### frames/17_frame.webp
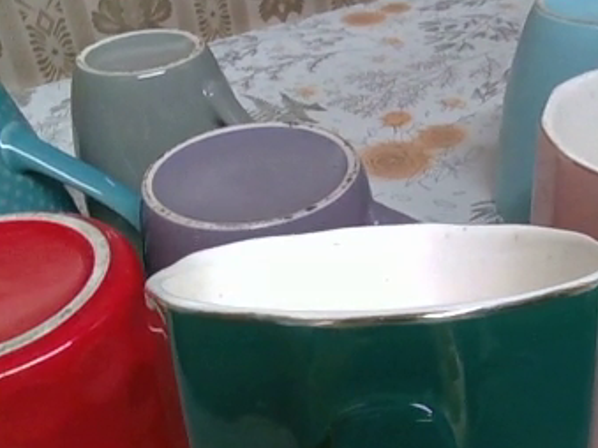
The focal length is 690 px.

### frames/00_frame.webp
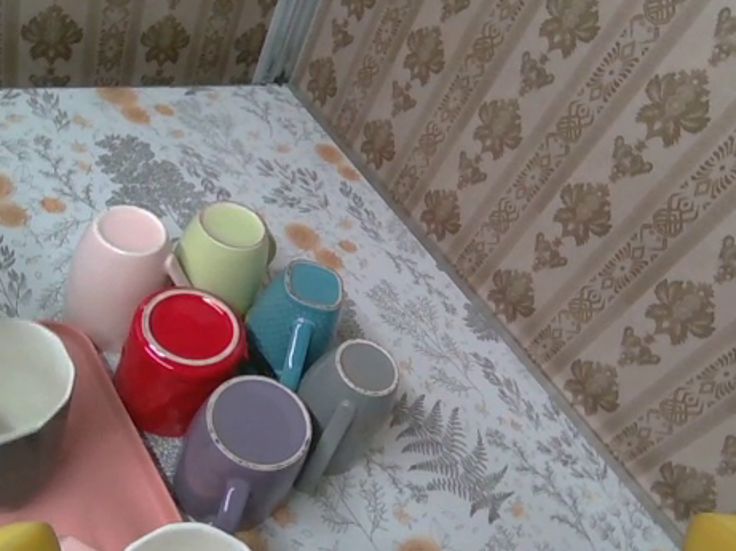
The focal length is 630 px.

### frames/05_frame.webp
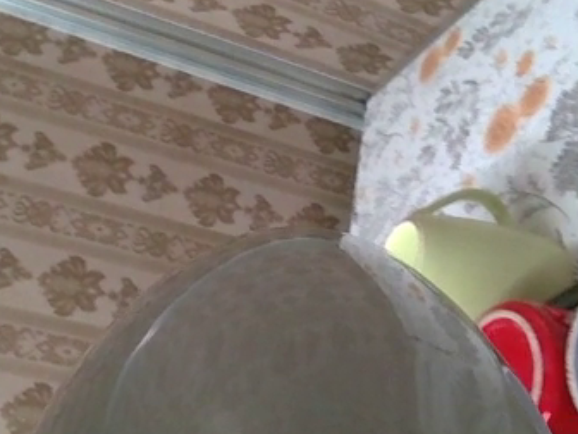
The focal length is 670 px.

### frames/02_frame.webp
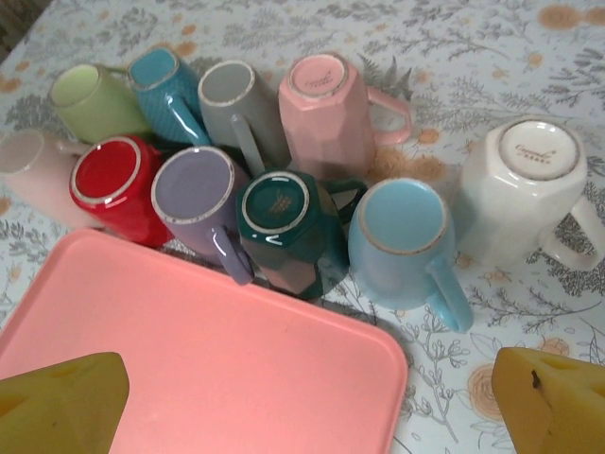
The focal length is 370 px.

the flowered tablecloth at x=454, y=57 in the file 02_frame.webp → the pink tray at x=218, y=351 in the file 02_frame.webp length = 16 in.
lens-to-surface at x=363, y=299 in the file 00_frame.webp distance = 26 in.
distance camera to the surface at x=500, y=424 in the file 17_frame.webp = 4 in.
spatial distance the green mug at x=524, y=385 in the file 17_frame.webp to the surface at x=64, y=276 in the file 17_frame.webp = 6 in.
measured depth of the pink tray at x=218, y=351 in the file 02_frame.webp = 13 in.
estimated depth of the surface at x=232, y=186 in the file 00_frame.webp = 28 in.
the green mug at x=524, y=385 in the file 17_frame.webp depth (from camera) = 4 in.
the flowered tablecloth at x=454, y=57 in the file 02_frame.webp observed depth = 16 in.
